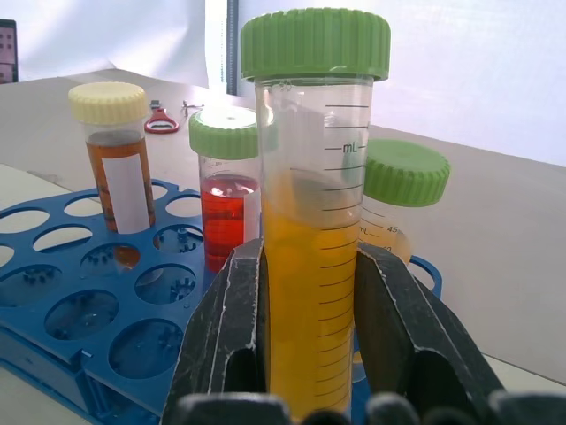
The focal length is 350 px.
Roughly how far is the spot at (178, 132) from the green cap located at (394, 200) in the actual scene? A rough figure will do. 44 cm.
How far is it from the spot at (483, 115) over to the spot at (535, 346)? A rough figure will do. 60 cm.
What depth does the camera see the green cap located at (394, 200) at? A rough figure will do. 12 cm.
